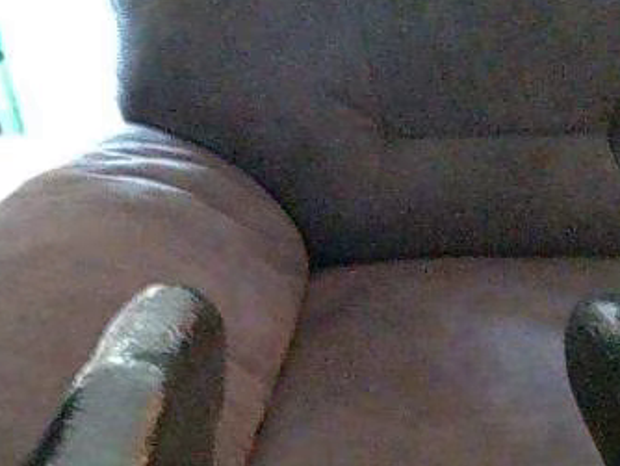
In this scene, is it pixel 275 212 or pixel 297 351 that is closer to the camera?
pixel 297 351

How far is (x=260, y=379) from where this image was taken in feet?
1.704

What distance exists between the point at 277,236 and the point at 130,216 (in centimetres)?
16.9

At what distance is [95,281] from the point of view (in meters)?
0.477

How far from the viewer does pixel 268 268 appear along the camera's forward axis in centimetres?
64.6

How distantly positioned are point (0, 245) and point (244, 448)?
210 millimetres

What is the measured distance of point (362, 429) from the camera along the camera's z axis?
49.3 cm

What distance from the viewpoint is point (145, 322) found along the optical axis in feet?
0.273

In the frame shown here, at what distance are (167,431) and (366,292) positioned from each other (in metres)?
0.627

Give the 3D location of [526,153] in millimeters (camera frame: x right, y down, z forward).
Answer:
(208, -76, 736)

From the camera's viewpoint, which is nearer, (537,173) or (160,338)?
(160,338)

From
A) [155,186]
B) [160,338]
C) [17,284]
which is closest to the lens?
[160,338]

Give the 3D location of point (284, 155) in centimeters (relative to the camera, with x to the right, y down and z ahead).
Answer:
(-2.5, -7.4, 74.1)

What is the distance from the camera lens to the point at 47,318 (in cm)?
43.2

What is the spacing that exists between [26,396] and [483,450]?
274mm

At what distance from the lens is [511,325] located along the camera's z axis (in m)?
0.595

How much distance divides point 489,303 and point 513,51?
251mm

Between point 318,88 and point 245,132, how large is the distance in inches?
3.21

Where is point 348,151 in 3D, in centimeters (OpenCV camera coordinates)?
(3.6, -7.8, 73.8)

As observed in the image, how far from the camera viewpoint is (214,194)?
0.677 meters

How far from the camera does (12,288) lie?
45.0 centimetres

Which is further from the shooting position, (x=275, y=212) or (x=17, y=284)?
(x=275, y=212)

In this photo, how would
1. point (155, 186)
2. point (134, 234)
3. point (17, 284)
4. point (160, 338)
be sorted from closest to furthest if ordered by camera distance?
point (160, 338) < point (17, 284) < point (134, 234) < point (155, 186)
